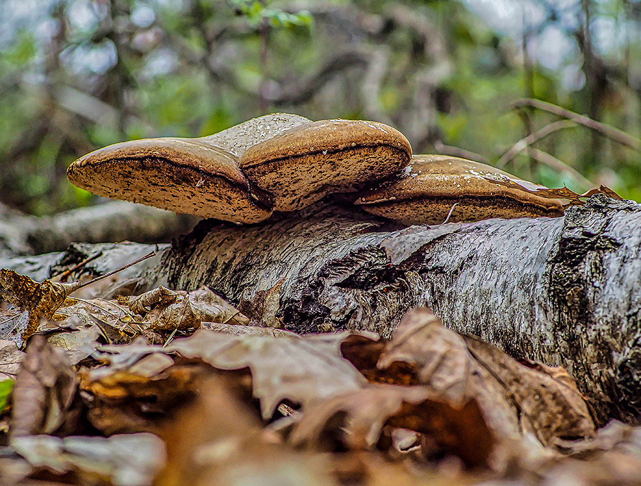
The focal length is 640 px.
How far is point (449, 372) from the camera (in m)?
0.20
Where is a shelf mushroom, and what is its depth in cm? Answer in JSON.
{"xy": [259, 170], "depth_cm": 33.9}
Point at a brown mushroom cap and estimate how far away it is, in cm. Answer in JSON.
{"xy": [184, 171], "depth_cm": 33.3}
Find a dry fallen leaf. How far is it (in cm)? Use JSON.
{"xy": [486, 381], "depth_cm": 21.7}
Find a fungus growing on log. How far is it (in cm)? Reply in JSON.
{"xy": [450, 189], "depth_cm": 35.8}
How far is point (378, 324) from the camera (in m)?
0.31
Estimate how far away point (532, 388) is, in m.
0.22
